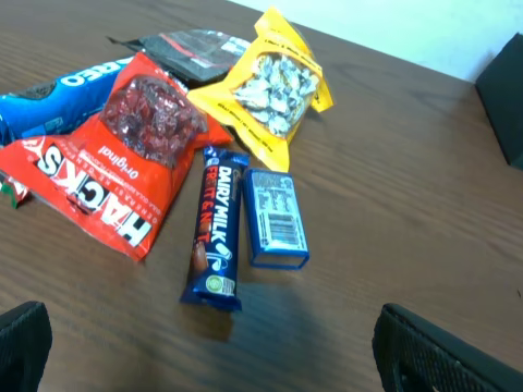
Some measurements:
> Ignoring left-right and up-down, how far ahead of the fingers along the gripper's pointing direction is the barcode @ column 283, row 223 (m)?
0.149 m in the pointing direction.
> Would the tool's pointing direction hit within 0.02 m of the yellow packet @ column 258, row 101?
No.
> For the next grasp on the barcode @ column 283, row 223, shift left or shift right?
I'd say right.
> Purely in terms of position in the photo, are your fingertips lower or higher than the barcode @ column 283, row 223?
The fingertips are lower in the photo.
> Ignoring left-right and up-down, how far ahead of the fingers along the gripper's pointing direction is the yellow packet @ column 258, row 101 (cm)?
Still 24.4 cm.
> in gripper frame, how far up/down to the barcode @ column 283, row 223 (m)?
Move 0.057 m down.
